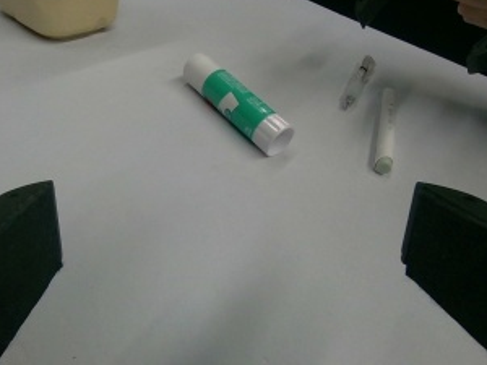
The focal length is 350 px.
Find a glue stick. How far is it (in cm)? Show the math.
Pixel: (244, 109)
Edges: (226, 116), (248, 91)
Apparent span = √((248 - 226)² + (116 - 91)²) = 33 px
True span ≈ 2.3 cm
Distance from the camera = focal length · true span / apparent span = 350 · 2.3 / 33 = 24.4 cm
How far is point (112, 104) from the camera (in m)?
0.24
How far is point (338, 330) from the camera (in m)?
0.16
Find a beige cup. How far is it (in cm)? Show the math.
Pixel: (64, 5)
Edges: (0, 7), (117, 7)
Apparent span = 117 - 0 = 117 px
True span ≈ 9.3 cm
Distance from the camera = focal length · true span / apparent span = 350 · 9.3 / 117 = 27.8 cm
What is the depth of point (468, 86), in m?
0.43
